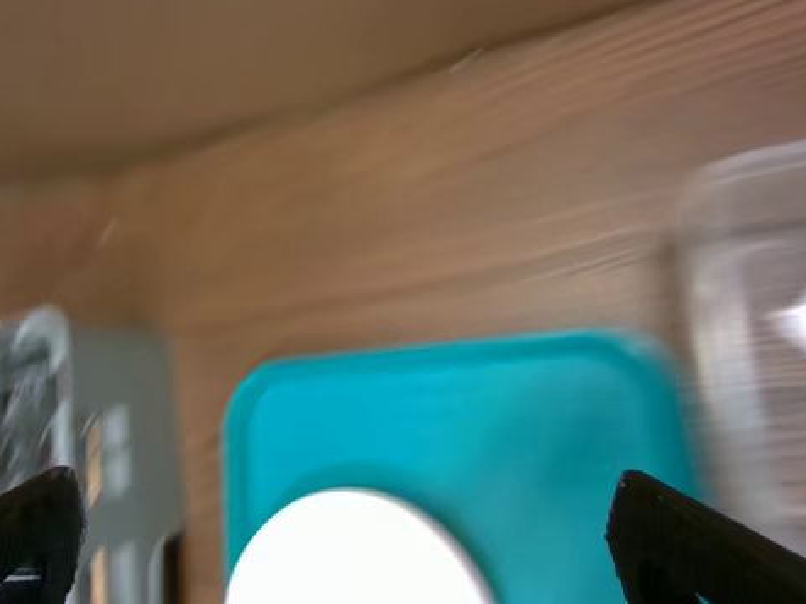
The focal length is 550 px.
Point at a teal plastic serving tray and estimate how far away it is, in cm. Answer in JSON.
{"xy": [493, 428], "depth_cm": 34.6}
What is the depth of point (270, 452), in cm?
40.7
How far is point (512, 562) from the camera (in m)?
0.329
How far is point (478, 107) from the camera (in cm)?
39.0
